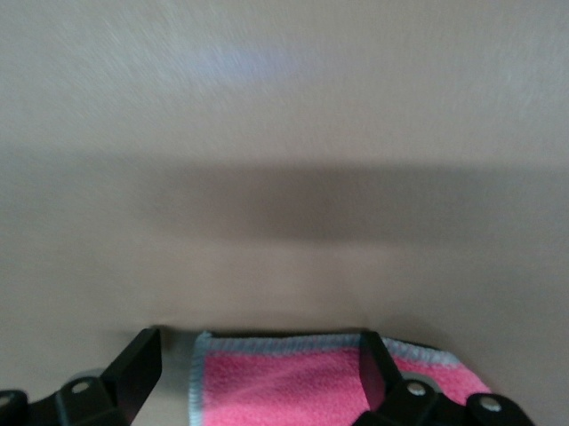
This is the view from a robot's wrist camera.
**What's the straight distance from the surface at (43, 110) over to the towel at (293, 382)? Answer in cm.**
Roughly 14.1cm.

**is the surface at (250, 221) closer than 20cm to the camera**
Yes.

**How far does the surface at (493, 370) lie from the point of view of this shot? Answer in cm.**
Roughly 14.4cm.

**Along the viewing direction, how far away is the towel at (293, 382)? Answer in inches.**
Roughly 5.7in.

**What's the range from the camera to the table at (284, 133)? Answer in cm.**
Roughly 12.1cm.

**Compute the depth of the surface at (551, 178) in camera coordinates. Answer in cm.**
Roughly 12.4cm.

